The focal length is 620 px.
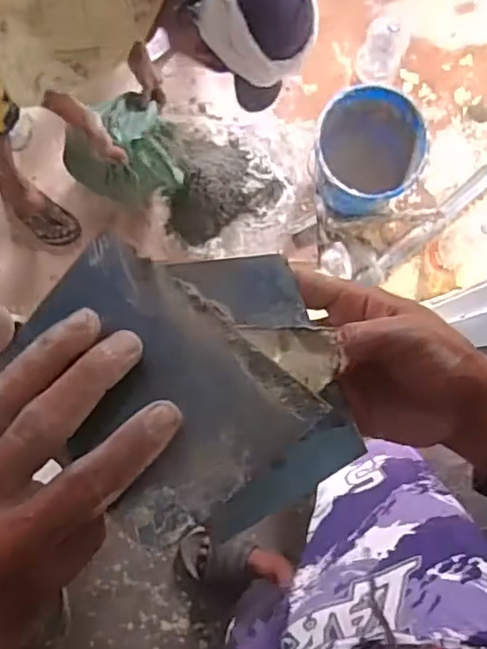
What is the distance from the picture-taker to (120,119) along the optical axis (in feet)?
4.464

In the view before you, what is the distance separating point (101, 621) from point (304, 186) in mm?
1141

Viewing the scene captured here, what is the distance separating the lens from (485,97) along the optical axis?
1639 millimetres

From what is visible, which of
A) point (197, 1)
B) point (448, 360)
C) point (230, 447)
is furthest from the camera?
point (197, 1)

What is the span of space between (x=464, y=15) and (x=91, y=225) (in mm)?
1158

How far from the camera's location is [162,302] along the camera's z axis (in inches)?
11.87

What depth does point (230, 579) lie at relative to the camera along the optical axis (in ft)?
3.931

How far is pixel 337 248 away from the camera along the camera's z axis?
5.264ft

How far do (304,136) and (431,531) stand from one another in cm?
128.7

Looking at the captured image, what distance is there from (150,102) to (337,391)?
4.016ft

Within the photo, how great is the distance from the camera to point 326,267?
5.232 feet

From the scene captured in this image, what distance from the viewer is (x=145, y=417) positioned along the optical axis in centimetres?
26.2

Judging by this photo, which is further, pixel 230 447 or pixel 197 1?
pixel 197 1

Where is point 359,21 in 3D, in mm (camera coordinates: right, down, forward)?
(305, -788, 1658)

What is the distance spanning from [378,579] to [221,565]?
712 millimetres

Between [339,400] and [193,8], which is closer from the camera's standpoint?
[339,400]

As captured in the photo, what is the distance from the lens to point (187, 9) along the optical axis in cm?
90.1

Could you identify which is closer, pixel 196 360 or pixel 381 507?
pixel 196 360

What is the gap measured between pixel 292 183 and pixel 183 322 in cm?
140.1

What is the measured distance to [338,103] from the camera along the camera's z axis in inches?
55.58

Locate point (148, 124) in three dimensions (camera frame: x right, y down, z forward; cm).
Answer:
(-20.7, -43.5, 139.7)

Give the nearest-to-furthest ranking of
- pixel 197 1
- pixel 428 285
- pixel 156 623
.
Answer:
1. pixel 197 1
2. pixel 156 623
3. pixel 428 285

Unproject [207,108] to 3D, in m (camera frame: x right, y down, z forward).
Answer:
(-0.094, -0.569, 1.687)
